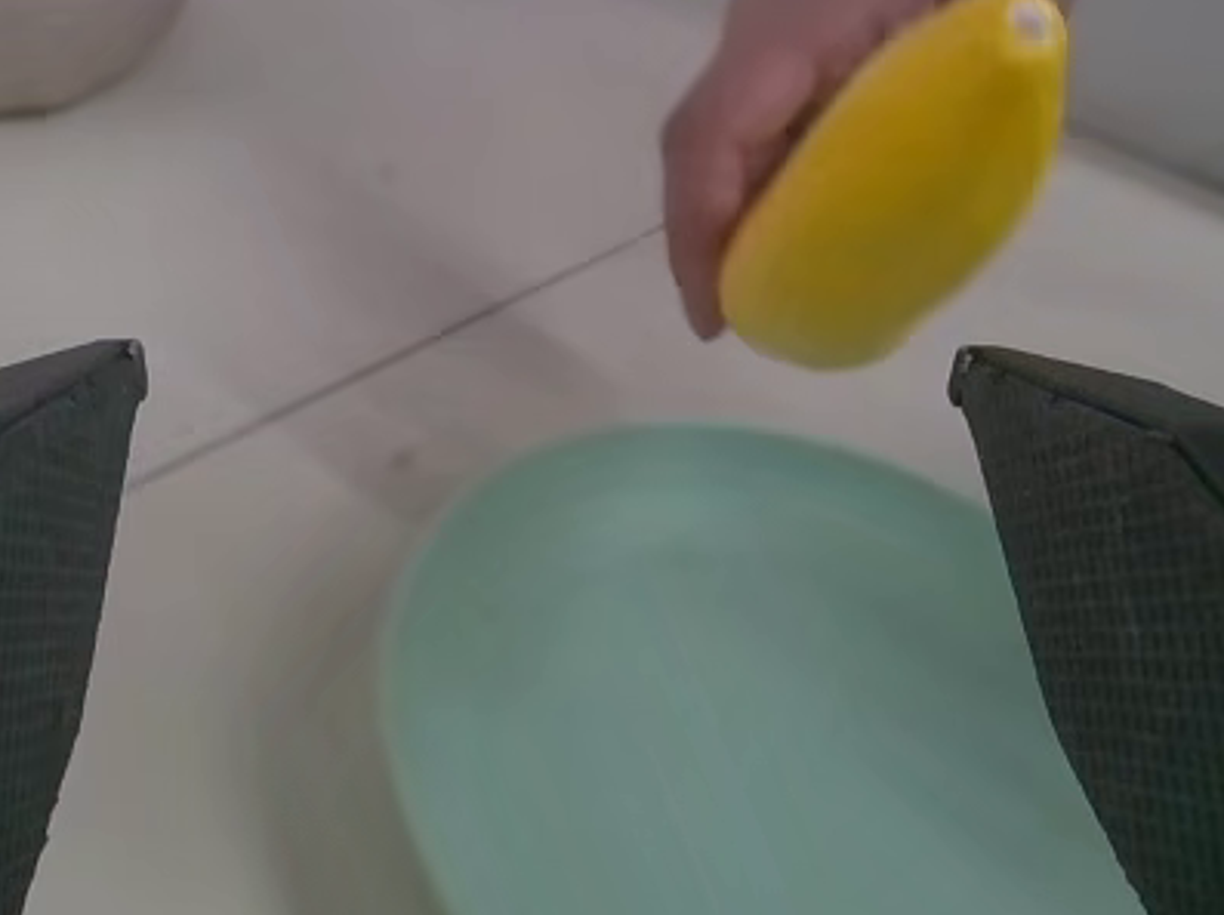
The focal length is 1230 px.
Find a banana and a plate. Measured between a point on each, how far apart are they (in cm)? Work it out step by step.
Banana: pixel (895, 180), depth ≈ 20.9 cm
Plate: pixel (781, 719), depth ≈ 26.4 cm
Offset across the image ≈ 11.2 cm
Depth offset = 26.4 − 20.9 = 5.5 cm
Straight-line distance = √(offset across the image² + depth offset²) = √(11.2² + 5.5²) = 12.5 cm
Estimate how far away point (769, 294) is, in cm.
24.5
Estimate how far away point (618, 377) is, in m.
0.38
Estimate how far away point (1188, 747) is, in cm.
7.2
